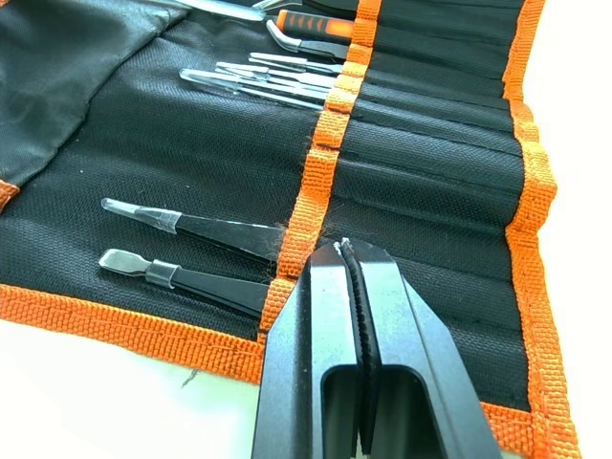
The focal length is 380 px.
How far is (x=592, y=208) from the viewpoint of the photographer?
4.60 inches

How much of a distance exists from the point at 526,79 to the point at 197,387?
16.4 cm

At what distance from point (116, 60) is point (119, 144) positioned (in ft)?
0.134

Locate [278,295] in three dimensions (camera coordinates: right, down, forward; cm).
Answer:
(-0.7, 1.8, 9.9)

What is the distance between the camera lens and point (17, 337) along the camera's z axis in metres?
0.090

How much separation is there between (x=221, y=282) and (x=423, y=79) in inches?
4.55

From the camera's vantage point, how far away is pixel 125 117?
128 millimetres

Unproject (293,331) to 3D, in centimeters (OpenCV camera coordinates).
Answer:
(-0.2, 1.8, 6.6)

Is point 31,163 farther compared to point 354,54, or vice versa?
point 354,54

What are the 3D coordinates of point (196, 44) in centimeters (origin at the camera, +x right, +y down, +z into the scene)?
(-4.7, -7.8, 15.9)

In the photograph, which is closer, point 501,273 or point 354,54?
point 501,273

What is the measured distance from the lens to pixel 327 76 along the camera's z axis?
15.6cm

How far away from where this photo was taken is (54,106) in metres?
0.129

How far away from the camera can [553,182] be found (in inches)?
4.23

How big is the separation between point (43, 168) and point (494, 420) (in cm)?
14.4

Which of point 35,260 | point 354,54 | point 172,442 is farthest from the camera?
point 354,54

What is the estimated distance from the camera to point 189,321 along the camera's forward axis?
0.091 m

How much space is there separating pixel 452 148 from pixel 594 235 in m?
0.050

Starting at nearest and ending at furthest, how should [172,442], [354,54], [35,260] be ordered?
[172,442] → [35,260] → [354,54]

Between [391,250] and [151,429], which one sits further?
[391,250]

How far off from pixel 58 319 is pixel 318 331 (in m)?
0.069

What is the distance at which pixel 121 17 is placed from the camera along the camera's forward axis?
150 millimetres

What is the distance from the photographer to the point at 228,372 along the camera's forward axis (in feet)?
0.292
